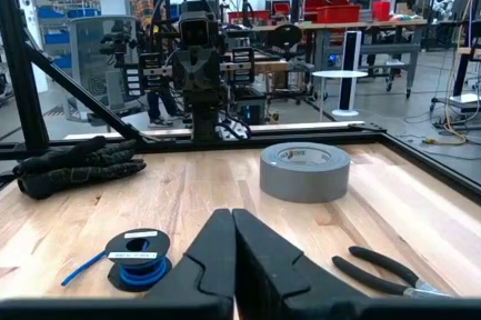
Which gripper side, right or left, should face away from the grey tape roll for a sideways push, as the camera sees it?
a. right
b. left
b.
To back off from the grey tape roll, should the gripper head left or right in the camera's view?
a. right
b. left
b.
